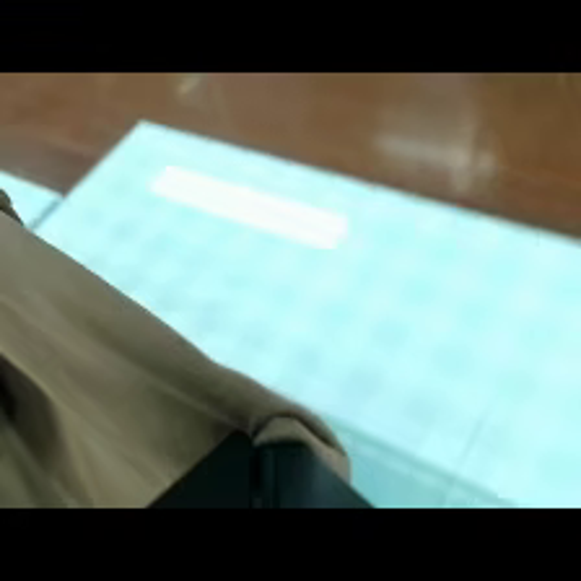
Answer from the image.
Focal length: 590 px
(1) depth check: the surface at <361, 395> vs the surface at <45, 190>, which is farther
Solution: The surface at <45, 190>.
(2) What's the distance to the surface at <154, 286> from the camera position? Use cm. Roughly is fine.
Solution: 86 cm.
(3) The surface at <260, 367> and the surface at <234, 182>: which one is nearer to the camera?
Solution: The surface at <260, 367>.
